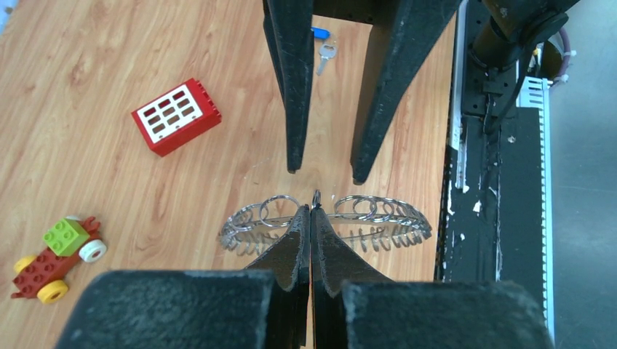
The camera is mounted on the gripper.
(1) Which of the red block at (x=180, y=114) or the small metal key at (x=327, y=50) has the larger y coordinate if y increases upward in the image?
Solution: The small metal key
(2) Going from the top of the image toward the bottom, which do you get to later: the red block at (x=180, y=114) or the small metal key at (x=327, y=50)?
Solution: The red block
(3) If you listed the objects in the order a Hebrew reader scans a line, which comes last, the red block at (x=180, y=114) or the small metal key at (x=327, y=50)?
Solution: The red block
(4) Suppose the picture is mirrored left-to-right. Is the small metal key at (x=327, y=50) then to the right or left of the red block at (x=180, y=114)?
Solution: Left
